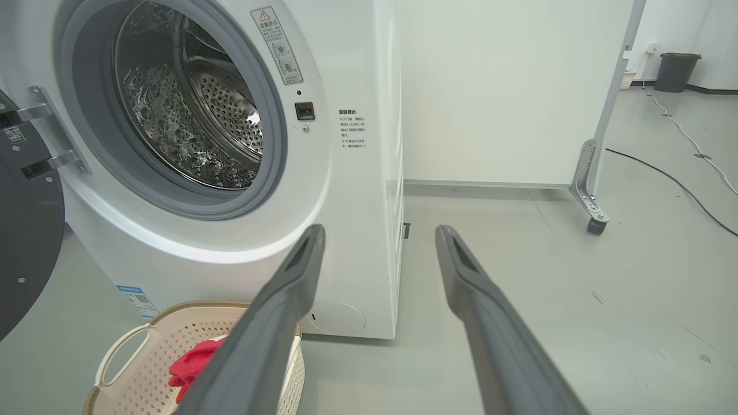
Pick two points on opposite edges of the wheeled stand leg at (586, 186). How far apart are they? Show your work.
Actual size ≈ 24.3 cm
Edge pixels: (581, 152), (594, 234)
Size in pixels = √((594 - 581)² + (234 - 152)²) = 83 px
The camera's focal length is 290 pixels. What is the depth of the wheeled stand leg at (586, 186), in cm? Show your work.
Distance from the camera = focal length × actual size / size in pixels = 290 × 24.3 / 83 = 84.9 cm
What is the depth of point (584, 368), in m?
0.496
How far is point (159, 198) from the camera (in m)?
0.440
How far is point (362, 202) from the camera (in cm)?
36.9
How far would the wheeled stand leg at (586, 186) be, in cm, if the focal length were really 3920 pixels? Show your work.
Distance from the camera = focal length × actual size / size in pixels = 3920 × 24.3 / 83 = 1147.7 cm
